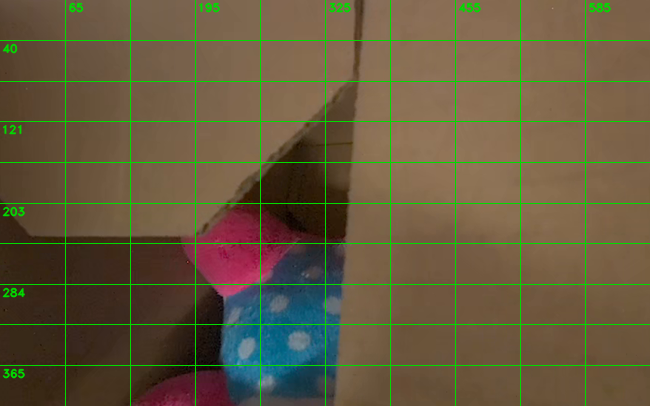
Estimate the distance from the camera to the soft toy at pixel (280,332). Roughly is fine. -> 19 cm
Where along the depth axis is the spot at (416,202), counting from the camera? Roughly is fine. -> 8 cm
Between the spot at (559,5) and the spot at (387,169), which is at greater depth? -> the spot at (387,169)
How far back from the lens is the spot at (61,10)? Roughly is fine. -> 14 cm
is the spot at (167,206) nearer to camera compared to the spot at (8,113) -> yes
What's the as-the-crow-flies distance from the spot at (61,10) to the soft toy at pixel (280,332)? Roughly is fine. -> 11 cm
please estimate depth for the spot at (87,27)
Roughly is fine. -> 14 cm
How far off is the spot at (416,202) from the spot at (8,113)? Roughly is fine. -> 11 cm
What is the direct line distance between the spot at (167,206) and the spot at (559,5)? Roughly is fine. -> 9 cm
